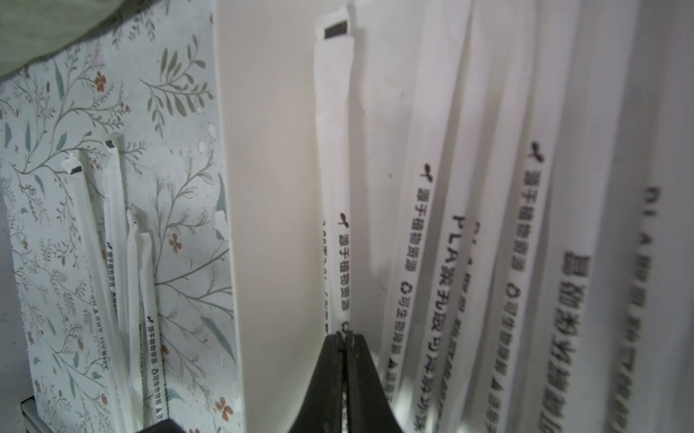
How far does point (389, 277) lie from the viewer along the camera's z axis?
0.097 meters

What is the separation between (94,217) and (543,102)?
306 millimetres

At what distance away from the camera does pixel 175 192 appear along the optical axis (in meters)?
0.157

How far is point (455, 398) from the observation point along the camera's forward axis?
3.39 inches

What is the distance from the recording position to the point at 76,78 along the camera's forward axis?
0.639 ft

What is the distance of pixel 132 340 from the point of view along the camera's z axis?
0.604ft

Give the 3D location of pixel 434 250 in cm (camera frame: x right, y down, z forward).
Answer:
(3.3, 1.3, 8.7)

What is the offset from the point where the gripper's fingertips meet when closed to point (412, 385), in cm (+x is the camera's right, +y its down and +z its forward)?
(2.7, 1.3, 0.0)

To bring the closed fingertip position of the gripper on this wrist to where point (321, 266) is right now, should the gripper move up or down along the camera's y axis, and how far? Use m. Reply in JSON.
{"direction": "up", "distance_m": 0.029}

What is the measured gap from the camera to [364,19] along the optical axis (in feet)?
0.293

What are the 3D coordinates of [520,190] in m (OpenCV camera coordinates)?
(0.054, -0.006, 0.073)

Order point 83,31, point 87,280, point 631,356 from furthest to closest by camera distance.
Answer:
1. point 87,280
2. point 83,31
3. point 631,356

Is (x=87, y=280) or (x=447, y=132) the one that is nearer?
(x=447, y=132)

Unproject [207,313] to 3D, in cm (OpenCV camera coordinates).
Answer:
(-8.7, 6.0, 15.5)

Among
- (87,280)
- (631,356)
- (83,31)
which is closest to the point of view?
(631,356)

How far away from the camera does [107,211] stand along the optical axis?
0.187m

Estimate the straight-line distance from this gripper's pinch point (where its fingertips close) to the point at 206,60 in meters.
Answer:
0.153

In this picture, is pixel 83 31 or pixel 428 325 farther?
pixel 83 31

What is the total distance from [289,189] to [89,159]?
222 millimetres

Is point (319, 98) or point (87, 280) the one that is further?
point (87, 280)

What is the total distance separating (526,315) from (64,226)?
14.37 inches

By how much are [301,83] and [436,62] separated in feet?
0.155

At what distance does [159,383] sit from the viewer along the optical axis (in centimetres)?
18.1

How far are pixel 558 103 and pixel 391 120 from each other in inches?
1.86

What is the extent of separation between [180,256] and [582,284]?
199 millimetres

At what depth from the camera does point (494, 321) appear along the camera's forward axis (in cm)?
8.2

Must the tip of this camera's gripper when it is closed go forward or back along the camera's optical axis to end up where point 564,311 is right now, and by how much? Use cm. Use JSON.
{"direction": "back", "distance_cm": 2.4}
